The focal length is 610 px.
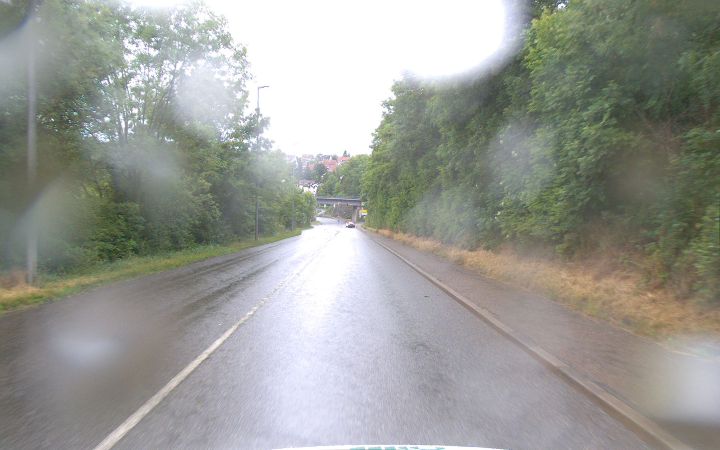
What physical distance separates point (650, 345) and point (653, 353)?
61 cm

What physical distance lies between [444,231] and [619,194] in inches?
729

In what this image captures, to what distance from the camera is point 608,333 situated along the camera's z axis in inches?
341

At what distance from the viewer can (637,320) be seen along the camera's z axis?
9.55 meters

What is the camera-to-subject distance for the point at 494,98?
2268 centimetres

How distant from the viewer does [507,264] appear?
18.6 metres

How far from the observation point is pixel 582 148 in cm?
1322

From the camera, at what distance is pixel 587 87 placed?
13.0 metres

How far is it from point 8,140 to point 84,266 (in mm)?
3460

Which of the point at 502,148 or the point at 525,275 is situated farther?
the point at 502,148

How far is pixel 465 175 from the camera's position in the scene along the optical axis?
27.7 metres

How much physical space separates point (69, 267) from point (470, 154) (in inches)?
661

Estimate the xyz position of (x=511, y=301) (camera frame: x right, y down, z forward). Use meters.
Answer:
(2.82, 1.47, 11.70)

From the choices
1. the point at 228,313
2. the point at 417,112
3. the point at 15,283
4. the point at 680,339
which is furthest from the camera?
the point at 417,112

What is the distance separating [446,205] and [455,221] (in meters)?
2.76

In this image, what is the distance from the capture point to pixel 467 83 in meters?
21.4

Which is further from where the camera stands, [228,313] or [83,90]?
[83,90]

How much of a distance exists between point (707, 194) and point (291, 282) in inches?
373

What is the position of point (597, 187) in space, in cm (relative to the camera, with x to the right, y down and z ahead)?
(533, -74, 1392)

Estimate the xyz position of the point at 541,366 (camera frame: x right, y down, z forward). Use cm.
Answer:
(189, 150, 654)

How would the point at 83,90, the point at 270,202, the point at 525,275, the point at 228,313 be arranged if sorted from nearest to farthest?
the point at 228,313 → the point at 83,90 → the point at 525,275 → the point at 270,202

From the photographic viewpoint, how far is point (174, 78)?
2201cm
